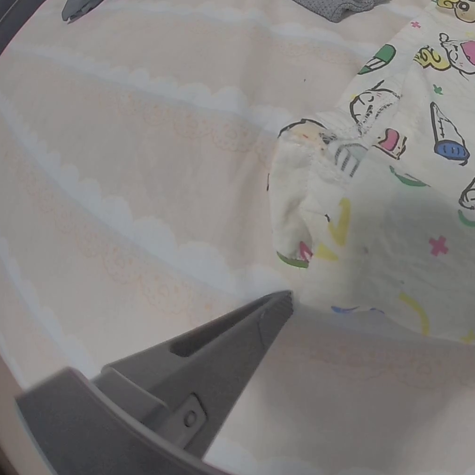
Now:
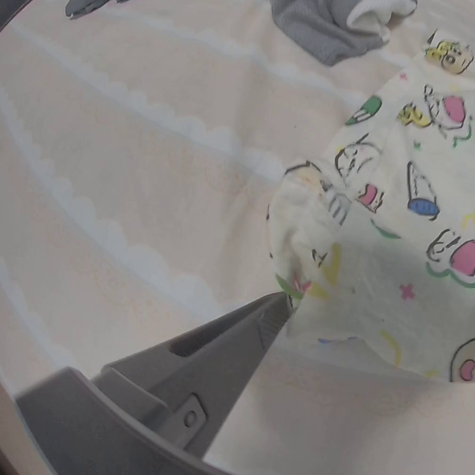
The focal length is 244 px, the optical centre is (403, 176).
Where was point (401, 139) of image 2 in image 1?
[420, 79]
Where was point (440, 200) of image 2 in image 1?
[469, 143]
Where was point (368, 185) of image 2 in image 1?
[389, 130]
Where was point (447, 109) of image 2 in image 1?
[466, 53]
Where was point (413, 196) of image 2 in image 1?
[440, 139]
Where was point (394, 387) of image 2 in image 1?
[432, 356]
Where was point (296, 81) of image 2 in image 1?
[302, 38]
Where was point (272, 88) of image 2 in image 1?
[277, 46]
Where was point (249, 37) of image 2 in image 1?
[250, 4]
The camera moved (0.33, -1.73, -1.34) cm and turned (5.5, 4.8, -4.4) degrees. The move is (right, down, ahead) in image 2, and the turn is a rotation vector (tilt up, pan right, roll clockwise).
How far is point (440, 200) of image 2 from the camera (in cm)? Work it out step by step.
In image 1: (469, 143)
Lens distortion: small
With the camera's turn undone = (469, 143) rotated by (-5.5, -4.8, 4.4) degrees = (448, 171)
Disparity in y = 171 − 200 = -29 px
Pixels from centre = 171 − 176 = -5 px
Depth = (focal length × move down − pixels from centre × move ahead) / disparity = (244 × (-1.73) − (-5) × (-1.34)) / (-29) = (-422.12 − 6.7) / (-29) = -428.82 / (-29) = 14.8 cm
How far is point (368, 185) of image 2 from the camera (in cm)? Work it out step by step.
In image 1: (389, 130)
Lens distortion: small
With the camera's turn undone = (389, 130) rotated by (-5.5, -4.8, 4.4) degrees = (371, 152)
Disparity in y = 152 − 185 = -33 px
Pixels from centre = 152 − 176 = -24 px
Depth = (focal length × move down − pixels from centre × move ahead) / disparity = (244 × (-1.73) − (-24) × (-1.34)) / (-33) = (-422.12 − 32.16) / (-33) = -454.28 / (-33) = 13.8 cm
